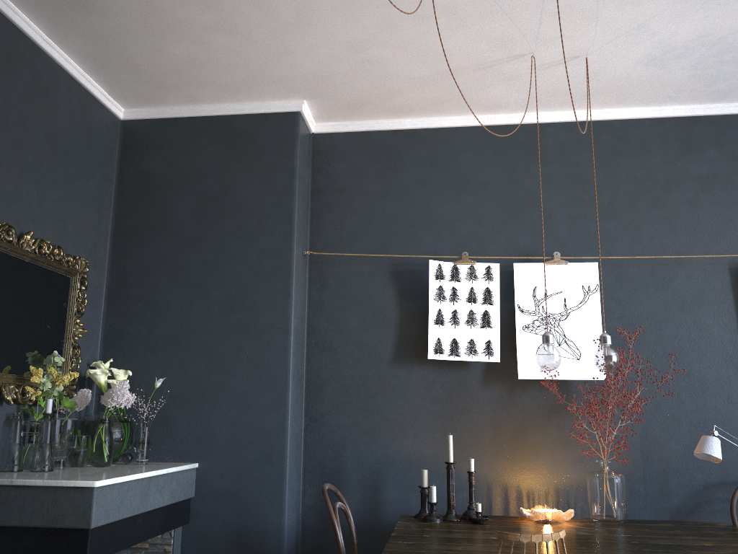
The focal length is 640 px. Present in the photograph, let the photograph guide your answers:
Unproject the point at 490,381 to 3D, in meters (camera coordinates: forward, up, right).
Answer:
(3.56, -0.53, 0.68)

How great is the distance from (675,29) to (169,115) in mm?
2740

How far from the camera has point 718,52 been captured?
3.16 metres

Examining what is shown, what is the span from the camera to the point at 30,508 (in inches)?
95.3

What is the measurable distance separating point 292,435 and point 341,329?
674 mm

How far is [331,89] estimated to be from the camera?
356cm

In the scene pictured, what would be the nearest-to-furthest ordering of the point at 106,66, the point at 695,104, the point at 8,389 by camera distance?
the point at 8,389 → the point at 106,66 → the point at 695,104

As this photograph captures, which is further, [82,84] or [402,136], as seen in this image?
[402,136]

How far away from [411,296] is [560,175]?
1.12m

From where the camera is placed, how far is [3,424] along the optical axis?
2790 millimetres

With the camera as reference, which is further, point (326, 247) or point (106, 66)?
point (326, 247)

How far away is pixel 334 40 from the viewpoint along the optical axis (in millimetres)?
3089

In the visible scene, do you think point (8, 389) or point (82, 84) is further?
point (82, 84)

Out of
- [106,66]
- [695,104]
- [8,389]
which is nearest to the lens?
[8,389]

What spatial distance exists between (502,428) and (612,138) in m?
1.80

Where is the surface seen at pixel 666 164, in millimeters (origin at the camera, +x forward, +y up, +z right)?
(3681, 708, 1712)

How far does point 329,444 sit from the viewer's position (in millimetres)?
3597

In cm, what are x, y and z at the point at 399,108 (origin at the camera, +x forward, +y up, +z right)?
(377, 105, 18)

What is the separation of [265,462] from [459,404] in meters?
1.10

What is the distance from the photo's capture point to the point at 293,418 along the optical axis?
343cm

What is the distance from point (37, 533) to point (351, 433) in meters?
1.65

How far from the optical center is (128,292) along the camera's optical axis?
361 centimetres

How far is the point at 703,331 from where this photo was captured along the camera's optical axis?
3473 mm
